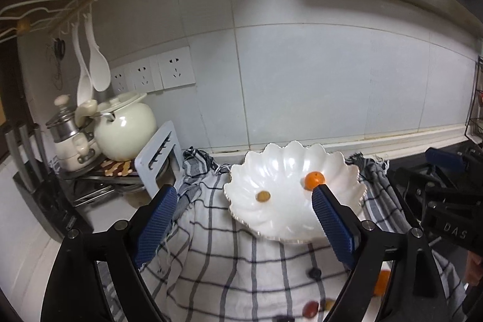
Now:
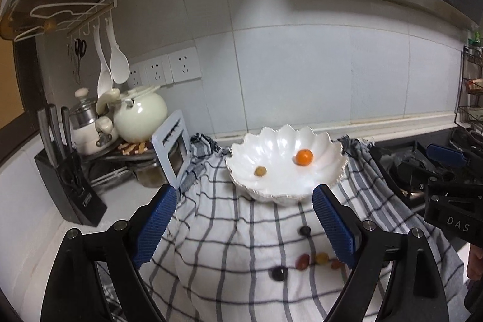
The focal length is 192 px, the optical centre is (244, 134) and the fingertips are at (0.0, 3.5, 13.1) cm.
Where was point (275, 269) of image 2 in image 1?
[281, 319]
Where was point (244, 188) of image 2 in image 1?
[245, 225]
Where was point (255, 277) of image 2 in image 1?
out of view
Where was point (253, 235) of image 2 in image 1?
[256, 277]
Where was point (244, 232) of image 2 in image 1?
[245, 274]
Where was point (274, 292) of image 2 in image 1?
out of view
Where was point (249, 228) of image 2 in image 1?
[250, 269]
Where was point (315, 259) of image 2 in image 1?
[325, 305]
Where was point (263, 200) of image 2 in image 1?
[268, 240]
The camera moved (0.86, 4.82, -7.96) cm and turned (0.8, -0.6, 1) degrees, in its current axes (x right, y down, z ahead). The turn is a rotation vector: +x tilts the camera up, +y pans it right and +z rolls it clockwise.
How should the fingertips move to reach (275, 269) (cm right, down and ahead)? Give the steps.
Same point in image 1: (281, 319)
Lens distortion: too large to triangulate
Estimated depth ≈ 25.3 cm
Right of the camera ≈ 5.2 cm
Down from the camera ≈ 22.0 cm
From the fingertips = (right, down, depth) - fingertips = (5.2, 22.0, 25.3) - (0.0, 3.5, 13.1) = (5.2, 18.5, 12.2) cm
If I closed now, would that point be between the fingertips? no
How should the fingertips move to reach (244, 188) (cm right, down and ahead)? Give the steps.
Same point in image 1: (245, 225)
Lens distortion: too large to triangulate
Estimated depth ≈ 36.7 cm
Right of the camera ≈ 0.1 cm
Down from the camera ≈ 10.7 cm
From the fingertips = (right, down, depth) - fingertips = (0.1, 10.7, 36.7) - (0.0, 3.5, 13.1) = (0.1, 7.2, 23.6) cm
If I closed now, would that point be between the fingertips? no
